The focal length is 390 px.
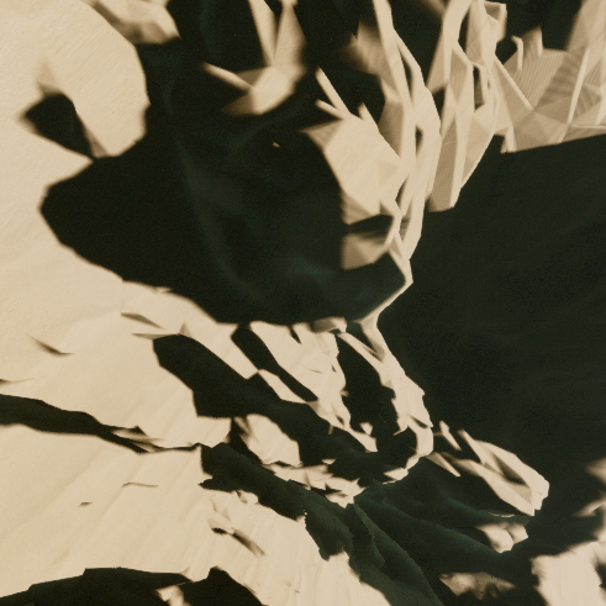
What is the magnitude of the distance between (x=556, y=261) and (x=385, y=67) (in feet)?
49.0

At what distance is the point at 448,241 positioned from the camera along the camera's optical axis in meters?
18.0

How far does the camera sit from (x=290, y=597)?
1359 centimetres

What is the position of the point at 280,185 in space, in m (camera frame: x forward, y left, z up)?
(8.30, 0.42, 2.36)

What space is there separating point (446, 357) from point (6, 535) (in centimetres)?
1971

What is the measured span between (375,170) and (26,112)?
6261mm

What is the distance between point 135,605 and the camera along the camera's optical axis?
13703 mm

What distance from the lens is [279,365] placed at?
12.4 m

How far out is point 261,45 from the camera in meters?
8.08

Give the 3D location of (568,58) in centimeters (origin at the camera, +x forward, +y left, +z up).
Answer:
(1494, -1002, 913)

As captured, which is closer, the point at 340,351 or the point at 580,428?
the point at 340,351

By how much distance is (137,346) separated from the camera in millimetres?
9954

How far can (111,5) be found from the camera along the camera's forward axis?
7163mm

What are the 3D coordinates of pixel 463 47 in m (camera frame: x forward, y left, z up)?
(12.80, -5.13, 8.03)

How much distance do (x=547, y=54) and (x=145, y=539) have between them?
804 inches

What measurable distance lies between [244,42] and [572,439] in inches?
930

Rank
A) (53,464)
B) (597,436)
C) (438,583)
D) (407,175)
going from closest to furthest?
(53,464) < (407,175) < (597,436) < (438,583)

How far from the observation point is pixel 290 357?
12.4 metres

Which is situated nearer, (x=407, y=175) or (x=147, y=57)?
(x=147, y=57)

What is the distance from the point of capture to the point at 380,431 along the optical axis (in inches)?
631

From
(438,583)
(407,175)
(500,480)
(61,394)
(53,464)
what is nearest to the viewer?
(61,394)

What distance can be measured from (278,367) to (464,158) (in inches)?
386

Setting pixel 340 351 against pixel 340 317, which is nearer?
pixel 340 317
